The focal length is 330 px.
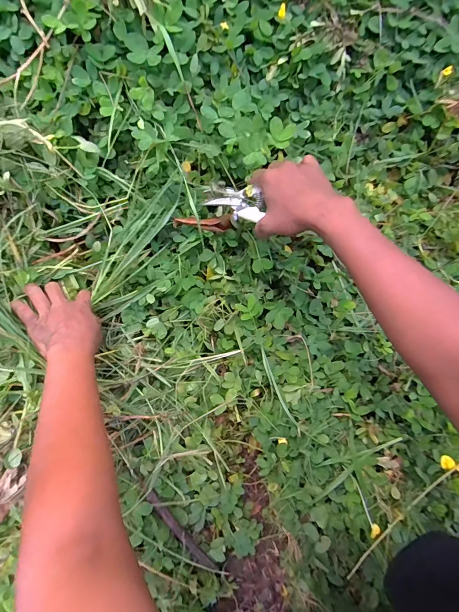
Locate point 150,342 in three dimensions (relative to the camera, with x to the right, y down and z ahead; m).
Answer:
(-0.121, 0.056, 0.505)

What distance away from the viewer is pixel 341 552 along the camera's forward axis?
45.4cm

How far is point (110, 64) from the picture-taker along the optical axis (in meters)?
0.440

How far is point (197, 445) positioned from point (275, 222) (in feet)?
1.047

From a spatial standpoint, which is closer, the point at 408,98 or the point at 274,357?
the point at 274,357

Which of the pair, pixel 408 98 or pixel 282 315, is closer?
pixel 282 315

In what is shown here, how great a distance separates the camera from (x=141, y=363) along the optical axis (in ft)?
1.577

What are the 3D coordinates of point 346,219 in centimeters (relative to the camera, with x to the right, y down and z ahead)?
(11.7, -8.7, 33.0)

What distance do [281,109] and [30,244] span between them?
0.433 m

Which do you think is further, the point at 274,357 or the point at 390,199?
the point at 390,199

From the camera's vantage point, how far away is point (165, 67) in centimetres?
46.1

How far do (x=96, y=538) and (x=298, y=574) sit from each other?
356 millimetres

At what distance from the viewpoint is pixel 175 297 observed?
51.2 centimetres

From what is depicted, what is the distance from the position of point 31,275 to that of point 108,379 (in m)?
0.178

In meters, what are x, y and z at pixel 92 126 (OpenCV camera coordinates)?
(-0.195, -0.255, 0.468)

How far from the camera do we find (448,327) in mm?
284

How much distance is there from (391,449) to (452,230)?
38.3 centimetres

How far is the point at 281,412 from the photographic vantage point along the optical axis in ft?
1.539

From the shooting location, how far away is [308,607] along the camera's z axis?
432mm

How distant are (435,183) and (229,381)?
0.519 m

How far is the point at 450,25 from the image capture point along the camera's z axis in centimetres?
52.6
